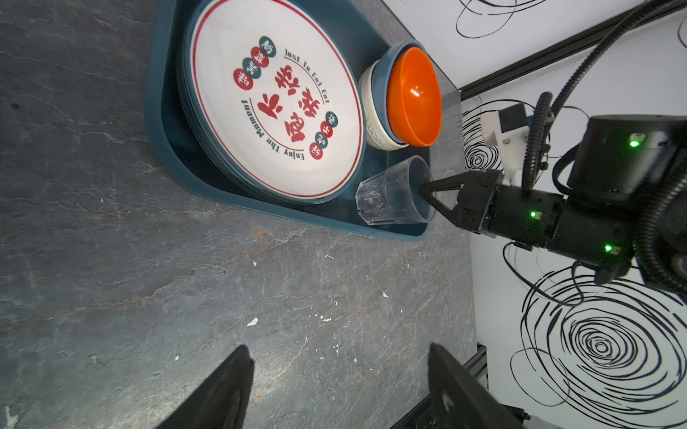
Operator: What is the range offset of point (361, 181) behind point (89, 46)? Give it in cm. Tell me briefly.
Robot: by 19.3 centimetres
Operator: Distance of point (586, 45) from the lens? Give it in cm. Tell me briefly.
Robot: About 58.4 centimetres from the camera.
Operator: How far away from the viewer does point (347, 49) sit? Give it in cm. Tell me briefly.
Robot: I'd estimate 32.8 centimetres.
